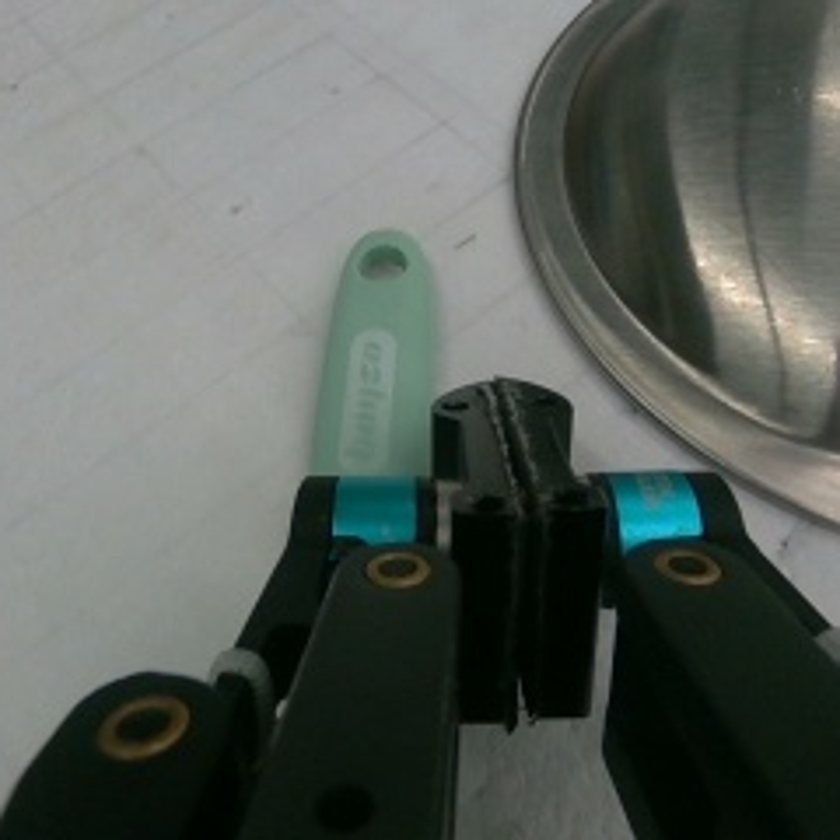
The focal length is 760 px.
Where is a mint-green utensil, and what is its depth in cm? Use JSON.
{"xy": [379, 358], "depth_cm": 11.7}
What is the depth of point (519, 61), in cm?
15.2
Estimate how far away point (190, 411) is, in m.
0.120
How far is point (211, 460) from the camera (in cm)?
11.5
